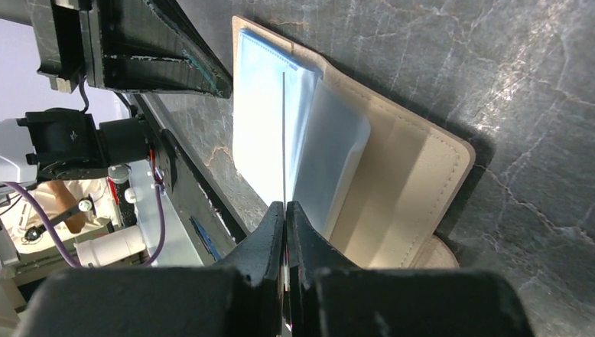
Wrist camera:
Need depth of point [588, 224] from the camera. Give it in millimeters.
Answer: around 86 mm
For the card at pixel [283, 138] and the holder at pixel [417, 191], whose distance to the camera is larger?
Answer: the card
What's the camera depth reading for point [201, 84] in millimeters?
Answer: around 219 mm
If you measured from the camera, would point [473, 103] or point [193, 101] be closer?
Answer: point [473, 103]
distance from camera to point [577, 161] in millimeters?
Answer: around 85 mm
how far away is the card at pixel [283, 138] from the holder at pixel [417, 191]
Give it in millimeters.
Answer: around 79 mm
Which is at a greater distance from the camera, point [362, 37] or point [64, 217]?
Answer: point [64, 217]
